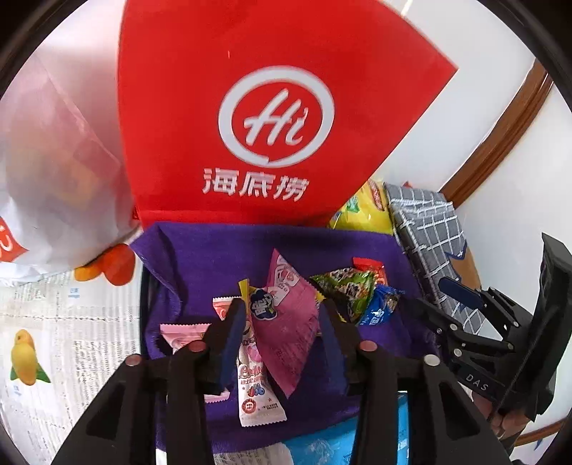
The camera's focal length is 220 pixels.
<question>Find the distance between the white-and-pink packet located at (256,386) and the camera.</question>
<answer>Maybe 15.2 cm.</answer>
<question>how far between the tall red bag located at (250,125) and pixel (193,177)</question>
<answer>Straight line: 6.5 cm.</answer>
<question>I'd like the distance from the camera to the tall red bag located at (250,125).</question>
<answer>The depth is 13.4 cm.</answer>
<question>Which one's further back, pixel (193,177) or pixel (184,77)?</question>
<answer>My answer is pixel (193,177).</answer>
